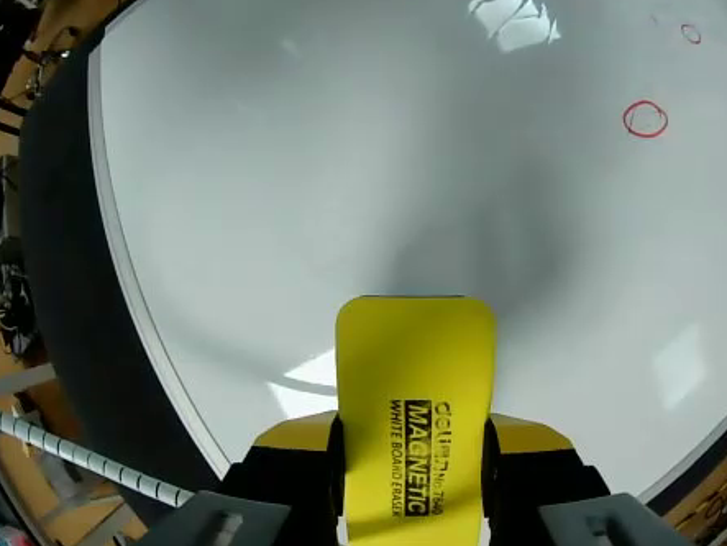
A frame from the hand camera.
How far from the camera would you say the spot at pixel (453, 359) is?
Depth: 3.6 inches.

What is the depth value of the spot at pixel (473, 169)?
It's 6.7 inches away.

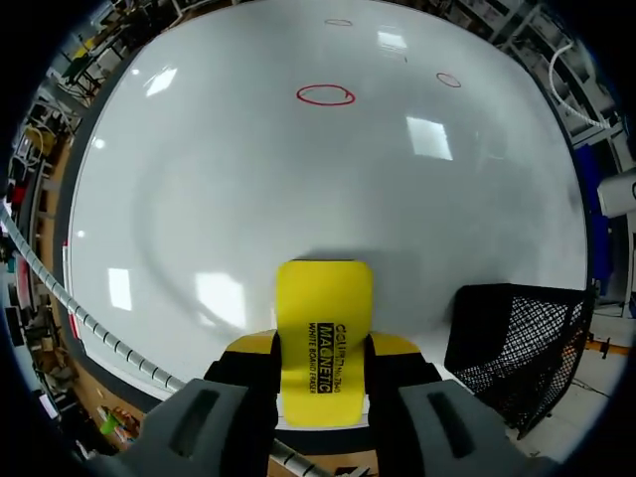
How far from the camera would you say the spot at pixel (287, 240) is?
Depth: 5.1 inches.

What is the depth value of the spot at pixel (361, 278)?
It's 3.8 inches away.

